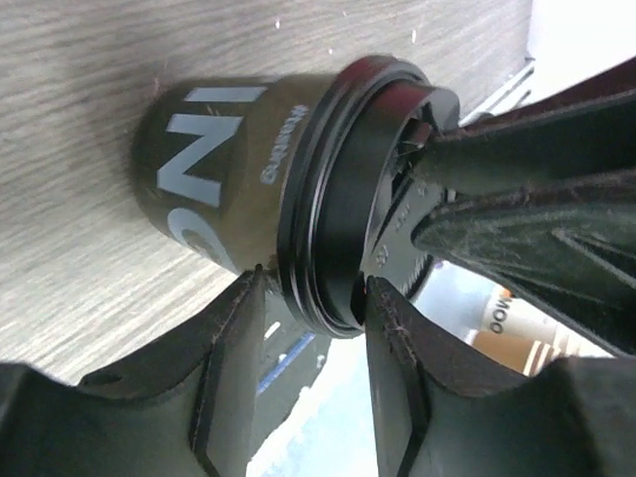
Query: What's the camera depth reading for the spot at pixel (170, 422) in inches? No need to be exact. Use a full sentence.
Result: The z-distance from the camera to the spot at pixel (170, 422) is 2 inches.
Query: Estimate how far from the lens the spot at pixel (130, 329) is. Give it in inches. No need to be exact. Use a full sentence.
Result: In camera coordinates, the spot at pixel (130, 329) has a depth of 8 inches.
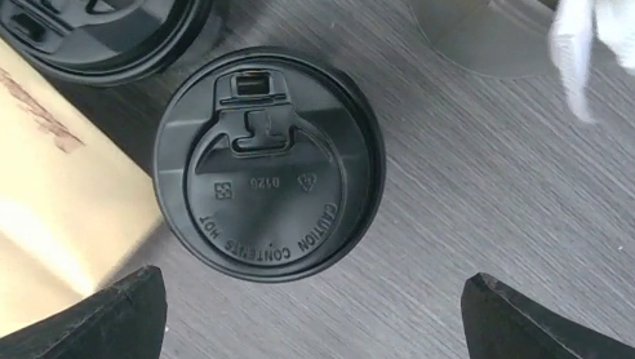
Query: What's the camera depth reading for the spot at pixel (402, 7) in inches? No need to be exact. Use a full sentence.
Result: The z-distance from the camera to the spot at pixel (402, 7) is 11 inches.
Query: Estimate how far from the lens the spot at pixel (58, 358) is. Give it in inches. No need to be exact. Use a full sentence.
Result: In camera coordinates, the spot at pixel (58, 358) has a depth of 3 inches.
